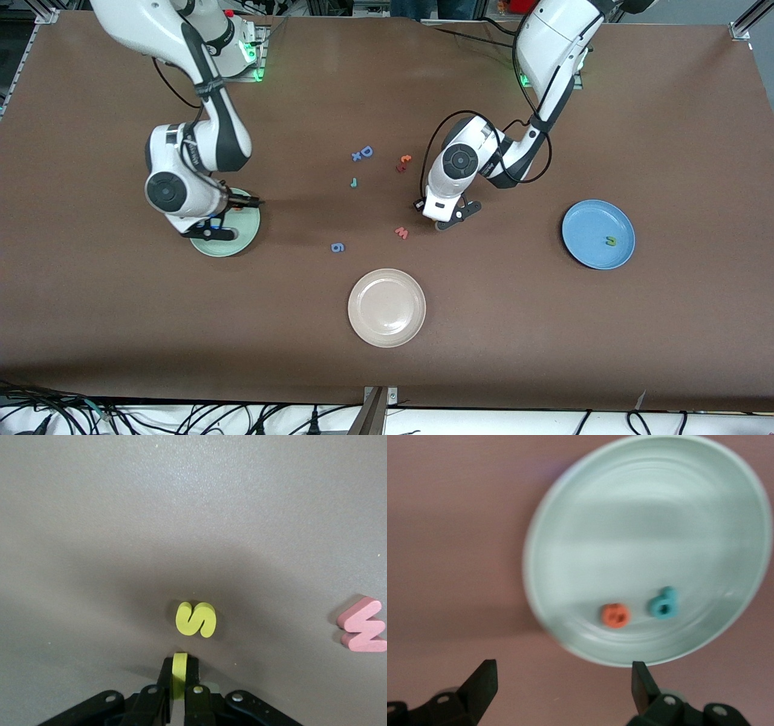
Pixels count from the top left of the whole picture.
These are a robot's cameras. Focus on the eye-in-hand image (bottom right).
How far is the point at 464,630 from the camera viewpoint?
0.23 meters

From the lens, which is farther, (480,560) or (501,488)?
(480,560)

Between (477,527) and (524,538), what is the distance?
39 millimetres

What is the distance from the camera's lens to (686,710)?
10.0 cm

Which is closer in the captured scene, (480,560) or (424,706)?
(424,706)

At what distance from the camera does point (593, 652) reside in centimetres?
23.1

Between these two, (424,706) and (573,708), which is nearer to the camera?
(424,706)

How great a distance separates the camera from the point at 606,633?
23.5cm

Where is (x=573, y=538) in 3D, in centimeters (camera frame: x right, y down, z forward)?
(-0.7, -3.6, 19.5)

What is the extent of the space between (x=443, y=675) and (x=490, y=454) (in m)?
0.23

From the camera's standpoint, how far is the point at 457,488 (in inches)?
7.13

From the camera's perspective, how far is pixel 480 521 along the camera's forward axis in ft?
0.63

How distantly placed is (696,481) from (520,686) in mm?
271

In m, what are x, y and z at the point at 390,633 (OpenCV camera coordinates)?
(-0.191, 0.051, 0.231)

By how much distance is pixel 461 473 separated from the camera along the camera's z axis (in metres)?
0.18

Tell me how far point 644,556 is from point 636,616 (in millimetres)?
62

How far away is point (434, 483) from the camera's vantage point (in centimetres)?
17.9
